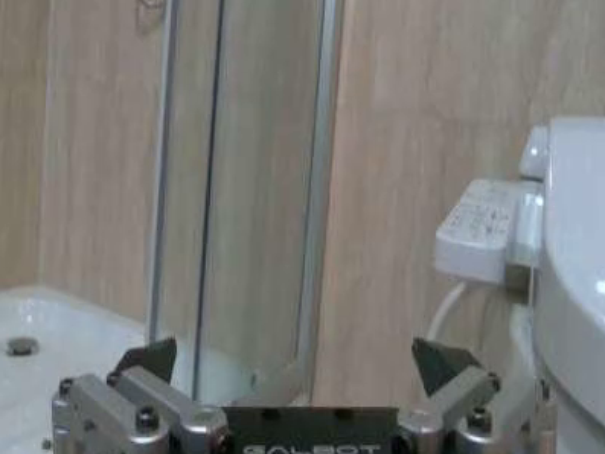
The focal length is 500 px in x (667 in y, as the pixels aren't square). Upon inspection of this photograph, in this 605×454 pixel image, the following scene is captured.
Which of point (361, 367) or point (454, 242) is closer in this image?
point (454, 242)

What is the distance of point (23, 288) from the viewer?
52.31 inches

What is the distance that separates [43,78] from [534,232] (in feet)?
4.14

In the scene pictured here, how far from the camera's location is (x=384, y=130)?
1000mm

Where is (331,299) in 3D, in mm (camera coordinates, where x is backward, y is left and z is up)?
(-1066, -60, -114)

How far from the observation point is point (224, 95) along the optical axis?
2.329ft

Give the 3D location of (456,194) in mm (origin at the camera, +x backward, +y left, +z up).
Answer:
(-955, -291, 48)

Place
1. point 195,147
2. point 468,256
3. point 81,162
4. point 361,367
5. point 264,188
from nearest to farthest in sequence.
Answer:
point 468,256 → point 195,147 → point 264,188 → point 361,367 → point 81,162

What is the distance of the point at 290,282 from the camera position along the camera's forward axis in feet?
3.38

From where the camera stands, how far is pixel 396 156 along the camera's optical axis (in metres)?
0.99

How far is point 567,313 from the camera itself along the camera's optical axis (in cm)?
35.5

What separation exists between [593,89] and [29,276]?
139.3cm

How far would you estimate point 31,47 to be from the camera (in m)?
1.27

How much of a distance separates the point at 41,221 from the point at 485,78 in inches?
46.21

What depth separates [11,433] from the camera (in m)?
0.87

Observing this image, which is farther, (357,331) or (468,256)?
(357,331)

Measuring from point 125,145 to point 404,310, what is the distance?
741mm

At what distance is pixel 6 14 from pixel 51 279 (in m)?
0.55

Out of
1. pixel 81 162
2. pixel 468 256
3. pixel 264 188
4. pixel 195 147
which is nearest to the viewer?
pixel 468 256

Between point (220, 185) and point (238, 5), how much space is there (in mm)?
209

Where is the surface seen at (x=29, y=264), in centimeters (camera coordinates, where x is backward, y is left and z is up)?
(-134.9, 77.3, -7.9)

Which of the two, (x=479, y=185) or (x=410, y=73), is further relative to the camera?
(x=410, y=73)

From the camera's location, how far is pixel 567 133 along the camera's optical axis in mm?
598
